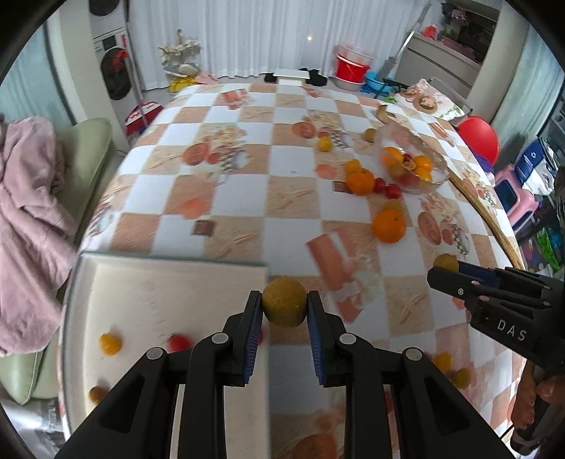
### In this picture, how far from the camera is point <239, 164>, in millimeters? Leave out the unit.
277

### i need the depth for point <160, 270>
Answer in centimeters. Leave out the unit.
18.9

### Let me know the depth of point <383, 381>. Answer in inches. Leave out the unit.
2.4

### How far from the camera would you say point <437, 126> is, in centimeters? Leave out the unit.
41.2

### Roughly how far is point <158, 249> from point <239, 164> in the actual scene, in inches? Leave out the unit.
6.0

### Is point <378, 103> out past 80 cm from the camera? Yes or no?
no

